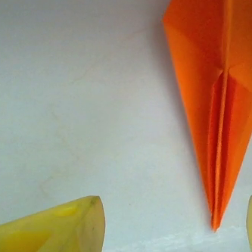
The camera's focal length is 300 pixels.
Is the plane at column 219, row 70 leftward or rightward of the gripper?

right

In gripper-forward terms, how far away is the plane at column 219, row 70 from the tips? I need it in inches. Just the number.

4.4

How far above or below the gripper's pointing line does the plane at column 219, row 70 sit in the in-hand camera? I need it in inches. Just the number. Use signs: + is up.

0.2

